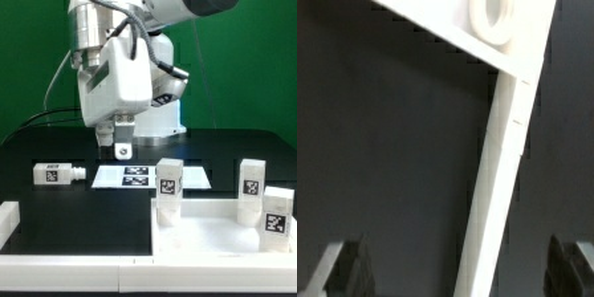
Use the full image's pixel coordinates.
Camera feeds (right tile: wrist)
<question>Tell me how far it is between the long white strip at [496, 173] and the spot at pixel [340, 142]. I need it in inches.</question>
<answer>5in.</answer>
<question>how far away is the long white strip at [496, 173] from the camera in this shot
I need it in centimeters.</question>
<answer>19cm.</answer>
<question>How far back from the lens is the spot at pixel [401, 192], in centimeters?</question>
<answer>20cm.</answer>
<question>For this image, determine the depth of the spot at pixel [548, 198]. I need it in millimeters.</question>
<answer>251mm.</answer>
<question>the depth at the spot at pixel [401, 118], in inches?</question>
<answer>7in.</answer>
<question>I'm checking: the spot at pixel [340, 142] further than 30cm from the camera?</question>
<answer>No.</answer>
